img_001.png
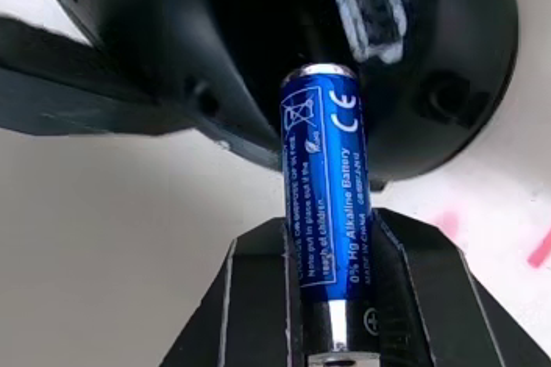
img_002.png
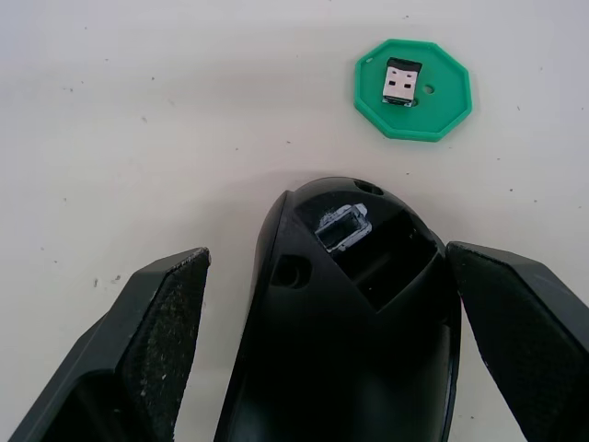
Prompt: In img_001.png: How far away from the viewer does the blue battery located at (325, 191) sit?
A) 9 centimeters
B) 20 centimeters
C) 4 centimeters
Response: A) 9 centimeters

